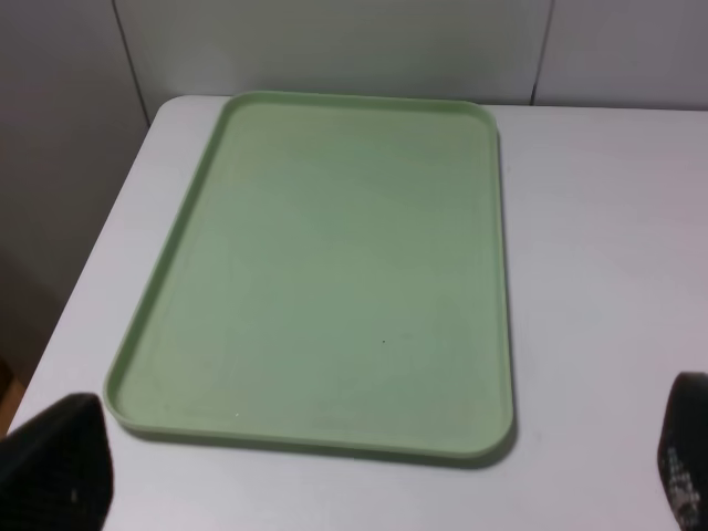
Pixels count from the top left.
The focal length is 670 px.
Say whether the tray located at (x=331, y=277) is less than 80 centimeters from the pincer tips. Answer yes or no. yes
